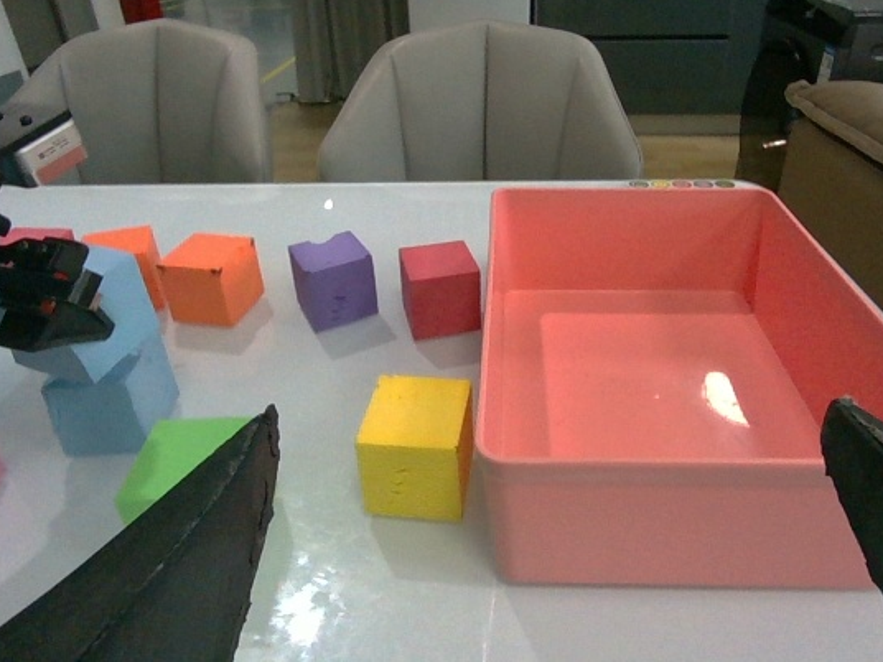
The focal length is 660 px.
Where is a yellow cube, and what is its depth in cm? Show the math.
Position in the image: (415, 430)
Opposite edges: (410, 516), (418, 378)
Size in pixels = sqrt((418 - 410)**2 + (516 - 378)**2) = 138 px
Physical size ~ 8.4 cm
Depth = focal length * physical size / size in pixels = 660 * 8.4 / 138 = 40.2 cm
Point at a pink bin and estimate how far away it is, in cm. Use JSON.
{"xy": [676, 336], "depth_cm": 56.2}
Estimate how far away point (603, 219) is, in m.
0.593
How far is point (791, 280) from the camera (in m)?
0.518
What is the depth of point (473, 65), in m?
1.041
